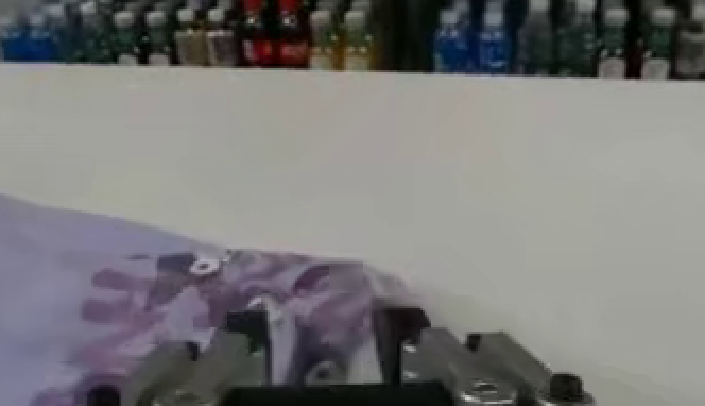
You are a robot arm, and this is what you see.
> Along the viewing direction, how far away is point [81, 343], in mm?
I'd say 327 millimeters.
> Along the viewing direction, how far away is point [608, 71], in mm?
I'd say 1331 millimeters.
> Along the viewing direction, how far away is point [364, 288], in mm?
I'd say 335 millimeters.
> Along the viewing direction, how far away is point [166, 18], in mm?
I'd say 1509 millimeters.
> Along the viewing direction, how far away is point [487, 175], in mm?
I'd say 429 millimeters.
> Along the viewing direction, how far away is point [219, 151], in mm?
I'd say 474 millimeters.
